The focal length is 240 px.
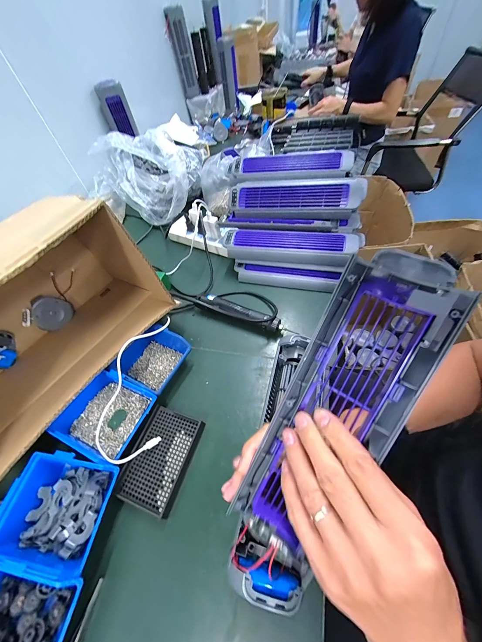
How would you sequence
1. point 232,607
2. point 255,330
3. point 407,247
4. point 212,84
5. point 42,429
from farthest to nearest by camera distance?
point 212,84, point 407,247, point 255,330, point 42,429, point 232,607

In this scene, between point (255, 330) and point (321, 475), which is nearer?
point (321, 475)

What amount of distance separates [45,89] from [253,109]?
5.296 feet

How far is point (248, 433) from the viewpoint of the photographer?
1.310 ft

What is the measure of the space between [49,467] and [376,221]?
5.766ft

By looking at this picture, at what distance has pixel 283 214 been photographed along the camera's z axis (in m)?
0.588

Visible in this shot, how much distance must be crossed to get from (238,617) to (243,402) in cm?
25.1

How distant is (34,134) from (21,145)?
0.047 m

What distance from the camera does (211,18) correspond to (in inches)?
46.38

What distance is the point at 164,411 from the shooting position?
0.424 m

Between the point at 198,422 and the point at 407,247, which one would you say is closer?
the point at 198,422

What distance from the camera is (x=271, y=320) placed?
0.488m

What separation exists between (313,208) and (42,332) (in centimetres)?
69.3

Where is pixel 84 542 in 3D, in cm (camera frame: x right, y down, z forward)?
(-21.0, 29.8, 32.7)

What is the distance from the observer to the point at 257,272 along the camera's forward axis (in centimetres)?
59.2

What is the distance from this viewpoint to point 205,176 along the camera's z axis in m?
0.742

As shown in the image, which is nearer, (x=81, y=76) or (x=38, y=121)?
(x=38, y=121)

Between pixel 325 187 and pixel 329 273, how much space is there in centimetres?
19.3

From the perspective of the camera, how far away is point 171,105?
1383mm

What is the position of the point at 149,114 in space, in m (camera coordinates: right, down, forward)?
(-0.557, -1.252, 1.475)

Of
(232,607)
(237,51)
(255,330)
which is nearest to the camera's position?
(232,607)

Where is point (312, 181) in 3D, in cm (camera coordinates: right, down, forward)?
(16.6, -32.2, 56.2)

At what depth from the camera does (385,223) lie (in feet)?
4.685
